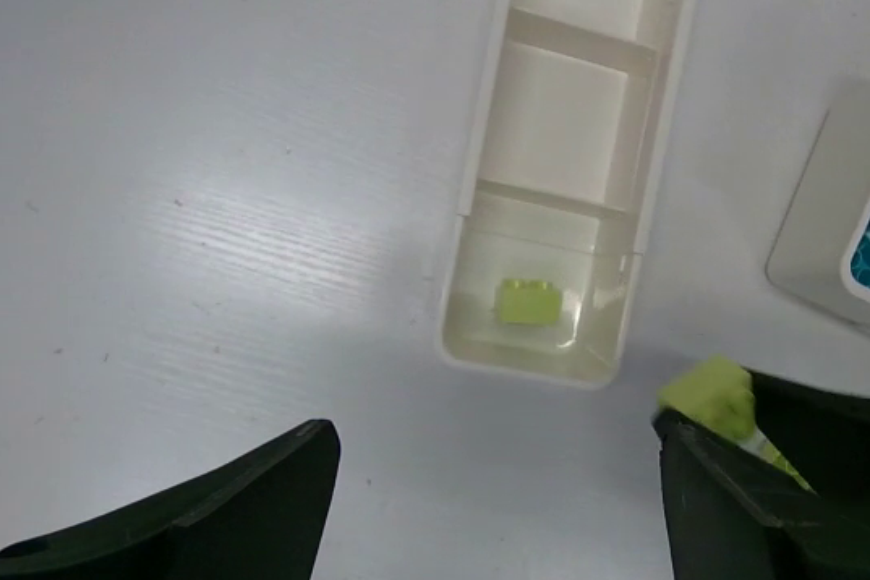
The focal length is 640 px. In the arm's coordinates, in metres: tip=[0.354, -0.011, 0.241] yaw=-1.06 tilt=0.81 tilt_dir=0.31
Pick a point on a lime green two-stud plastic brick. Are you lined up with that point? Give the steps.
Lime green two-stud plastic brick: at (525, 302)
Going straight down, the gripper lands at: (424, 359)
Offset right in the picture ≈ 0.052 m
Offset up in the picture ≈ 0.033 m
Picture right, in the arm's axes = (cos(yaw), sin(yaw)) = (cos(-1.06), sin(-1.06)) = (0.489, -0.872)
Picture up, in the arm's axes = (-sin(yaw), cos(yaw)) = (0.872, 0.489)
Move = offset right × picture right + offset up × picture up = 0.052 × (0.489, -0.872) + 0.033 × (0.872, 0.489) = (0.054, -0.029) m
New position = tip + move = (0.354, -0.011) + (0.054, -0.029) = (0.408, -0.040) m
Length of the move = √(0.054² + (-0.029)²) = 0.061 m
Lined up (within 0.02 m)? 0.061 ≥ 0.02, so no
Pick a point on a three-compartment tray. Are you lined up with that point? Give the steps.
Three-compartment tray: at (587, 44)
Going straight down, the gripper lands at: (424, 359)
Offset right in the picture ≈ 0.087 m
Offset up in the picture ≈ 0.174 m
Picture right, in the arm's axes = (cos(yaw), sin(yaw)) = (cos(-1.06), sin(-1.06)) = (0.489, -0.872)
Picture up, in the arm's axes = (-sin(yaw), cos(yaw)) = (0.872, 0.489)
Move = offset right × picture right + offset up × picture up = 0.087 × (0.489, -0.872) + 0.174 × (0.872, 0.489) = (0.194, 0.009) m
New position = tip + move = (0.354, -0.011) + (0.194, 0.009) = (0.548, -0.002) m
Length of the move = √(0.194² + 0.009²) = 0.194 m
Lined up (within 0.02 m)? 0.194 ≥ 0.02, so no
